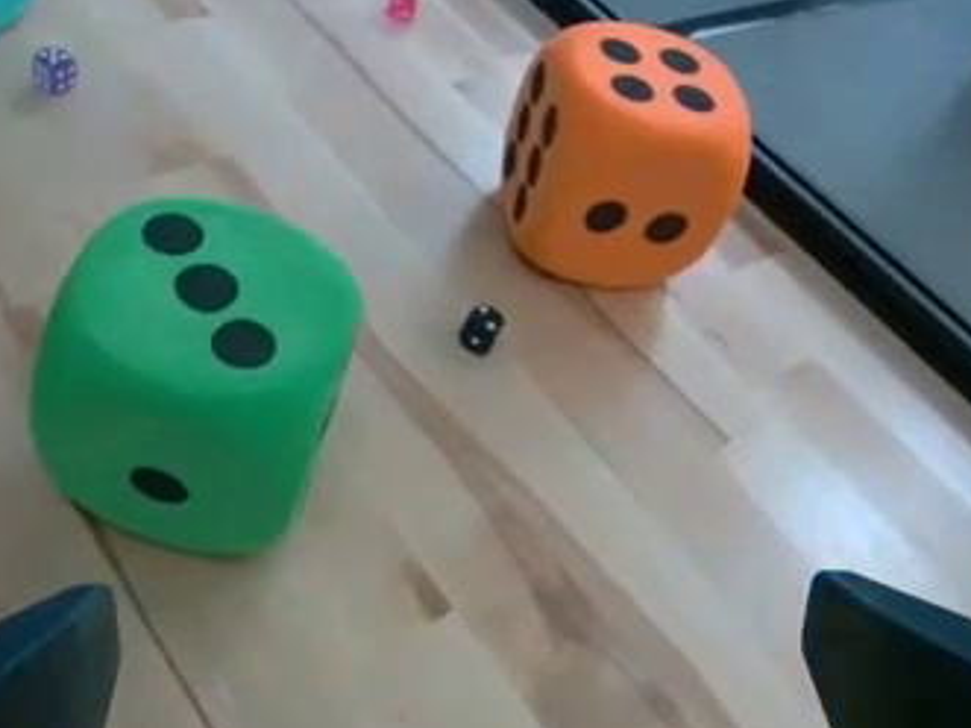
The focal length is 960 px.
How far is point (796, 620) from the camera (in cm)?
33.8
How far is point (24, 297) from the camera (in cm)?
34.7
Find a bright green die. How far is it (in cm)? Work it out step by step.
Position in the image: (206, 309)
Edges: (136, 531), (242, 208)
Size in pixels = sqrt((242 - 136)^2 + (531 - 208)^2) = 340 px
Real size ≈ 10.0 cm
Depth = focal length * real size / size in pixels = 960 * 10.0 / 340 = 28.2 cm
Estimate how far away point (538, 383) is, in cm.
37.7
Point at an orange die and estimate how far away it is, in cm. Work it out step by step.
Position in the image: (629, 121)
Edges: (594, 283), (657, 29)
Size in pixels = sqrt((657 - 594)^2 + (283 - 29)^2) = 262 px
Real size ≈ 10.4 cm
Depth = focal length * real size / size in pixels = 960 * 10.4 / 262 = 38.1 cm
